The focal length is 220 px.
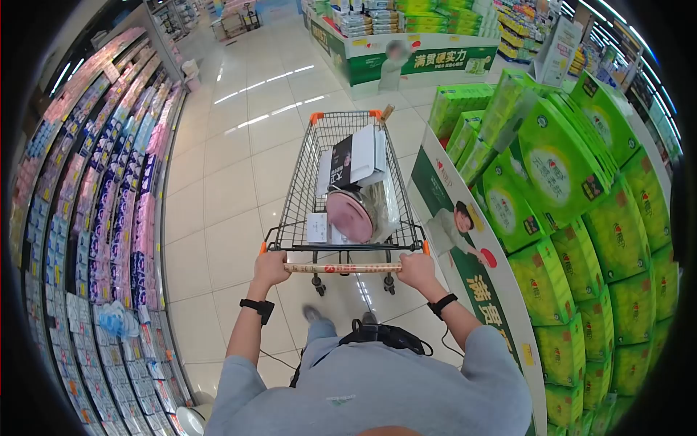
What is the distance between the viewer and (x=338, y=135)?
129.2 cm

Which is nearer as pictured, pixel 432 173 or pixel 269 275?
pixel 269 275

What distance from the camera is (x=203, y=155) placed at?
6.865ft

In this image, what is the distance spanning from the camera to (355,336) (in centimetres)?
49.8

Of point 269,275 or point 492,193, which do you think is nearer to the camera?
point 269,275

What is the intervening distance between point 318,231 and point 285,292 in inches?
29.32

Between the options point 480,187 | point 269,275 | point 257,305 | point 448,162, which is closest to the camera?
point 257,305

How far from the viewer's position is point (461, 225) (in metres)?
1.072

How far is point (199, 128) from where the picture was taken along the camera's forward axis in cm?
222.5

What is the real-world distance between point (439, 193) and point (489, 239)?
457mm

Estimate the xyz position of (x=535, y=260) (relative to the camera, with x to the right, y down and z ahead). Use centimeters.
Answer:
(69.7, 18.0, 59.6)

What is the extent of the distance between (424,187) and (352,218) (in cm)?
59.8

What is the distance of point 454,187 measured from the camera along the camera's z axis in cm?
101.5

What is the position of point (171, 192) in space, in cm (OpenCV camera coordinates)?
(-195.7, -21.2, 188.9)

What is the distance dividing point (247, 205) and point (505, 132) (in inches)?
73.75

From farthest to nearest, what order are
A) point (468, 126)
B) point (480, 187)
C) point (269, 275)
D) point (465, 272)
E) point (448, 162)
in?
point (465, 272) > point (448, 162) > point (480, 187) > point (468, 126) > point (269, 275)

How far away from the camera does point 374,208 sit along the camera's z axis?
3.542 ft

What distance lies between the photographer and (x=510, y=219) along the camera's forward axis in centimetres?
70.6

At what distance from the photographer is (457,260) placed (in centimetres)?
123.2

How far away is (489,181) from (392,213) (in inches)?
17.28

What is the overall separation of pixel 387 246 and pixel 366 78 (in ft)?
6.672

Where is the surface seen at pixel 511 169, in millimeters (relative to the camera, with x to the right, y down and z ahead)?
(569, -147, 617)

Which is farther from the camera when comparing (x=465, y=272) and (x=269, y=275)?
(x=465, y=272)
